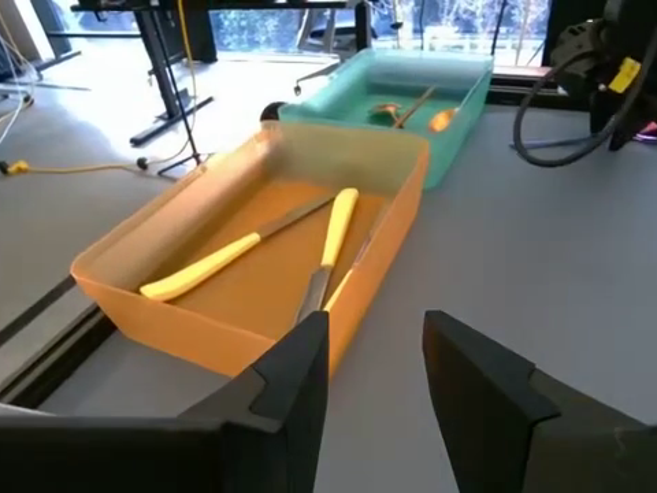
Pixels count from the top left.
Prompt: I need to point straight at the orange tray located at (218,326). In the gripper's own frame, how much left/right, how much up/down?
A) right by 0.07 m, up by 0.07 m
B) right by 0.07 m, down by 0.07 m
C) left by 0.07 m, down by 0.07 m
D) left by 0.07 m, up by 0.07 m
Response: C) left by 0.07 m, down by 0.07 m

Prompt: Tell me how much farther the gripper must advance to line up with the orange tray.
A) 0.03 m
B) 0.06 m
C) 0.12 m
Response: C) 0.12 m

